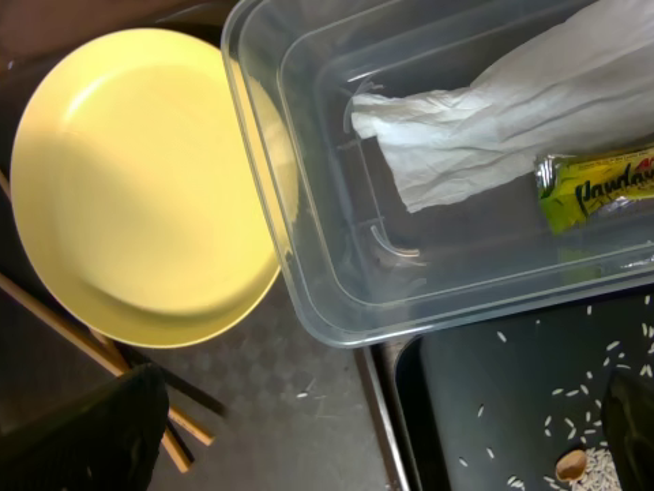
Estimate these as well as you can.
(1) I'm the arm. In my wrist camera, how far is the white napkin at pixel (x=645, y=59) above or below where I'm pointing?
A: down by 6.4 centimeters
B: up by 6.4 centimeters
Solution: B
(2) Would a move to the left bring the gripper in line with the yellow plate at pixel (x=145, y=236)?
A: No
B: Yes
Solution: B
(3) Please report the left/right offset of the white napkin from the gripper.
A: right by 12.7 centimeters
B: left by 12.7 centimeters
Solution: A
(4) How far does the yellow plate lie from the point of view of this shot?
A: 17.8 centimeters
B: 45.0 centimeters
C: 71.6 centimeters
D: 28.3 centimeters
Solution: D
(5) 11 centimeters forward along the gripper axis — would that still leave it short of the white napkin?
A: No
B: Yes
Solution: B
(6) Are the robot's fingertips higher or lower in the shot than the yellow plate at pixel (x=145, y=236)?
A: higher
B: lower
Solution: B
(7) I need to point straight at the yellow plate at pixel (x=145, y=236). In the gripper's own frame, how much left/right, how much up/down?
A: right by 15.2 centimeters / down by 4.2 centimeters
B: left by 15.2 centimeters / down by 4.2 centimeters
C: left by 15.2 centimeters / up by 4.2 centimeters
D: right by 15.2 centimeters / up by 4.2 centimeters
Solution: B
